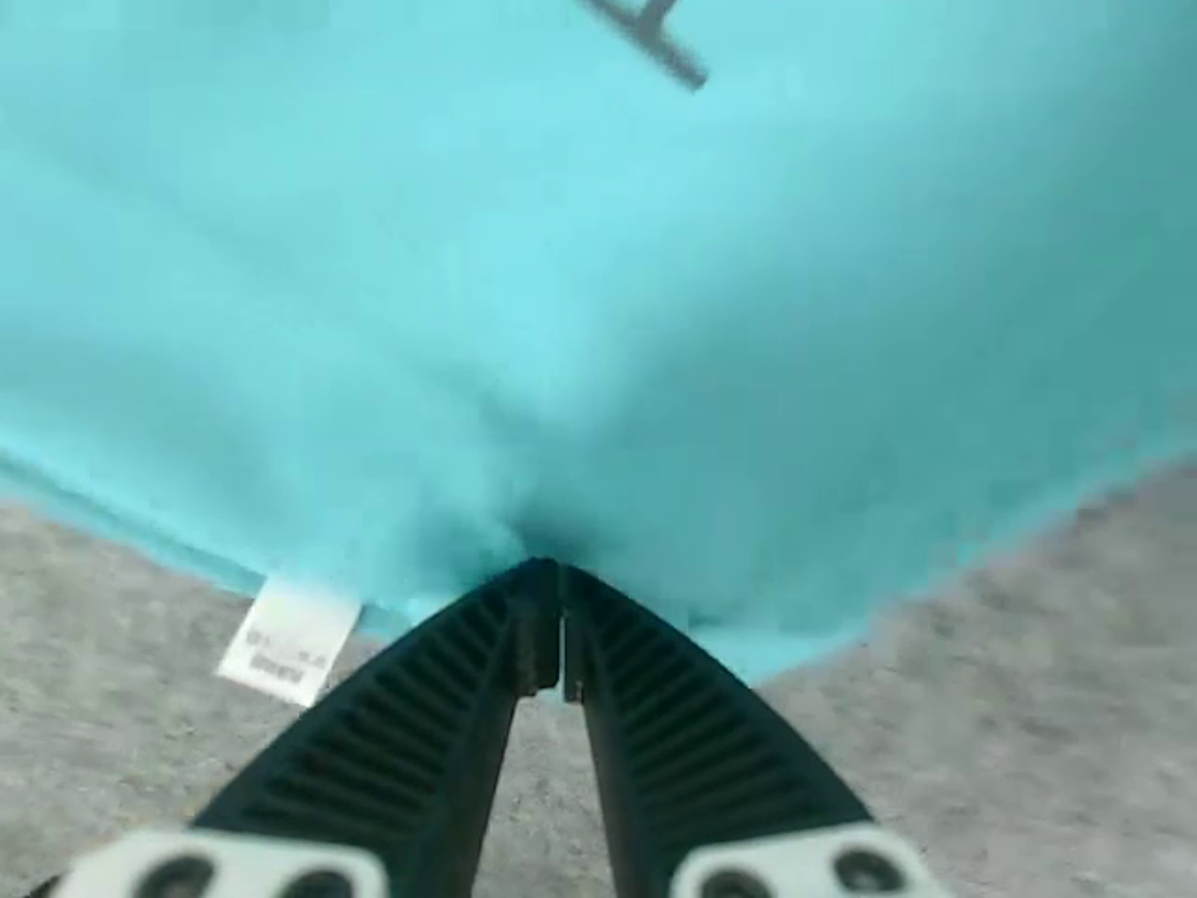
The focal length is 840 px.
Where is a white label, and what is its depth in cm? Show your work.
Pixel: (287, 638)
Edges: (247, 615), (333, 663)
Size in the image = √((333 - 247)² + (663 - 615)²) = 98 px
Real size ≈ 1.9 cm
Distance from the camera = focal length · real size / size in the image = 840 · 1.9 / 98 = 16.3 cm
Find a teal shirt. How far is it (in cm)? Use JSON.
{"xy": [749, 302], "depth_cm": 12.3}
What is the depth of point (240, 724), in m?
0.18
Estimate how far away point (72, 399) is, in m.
0.14
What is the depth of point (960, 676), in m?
0.16
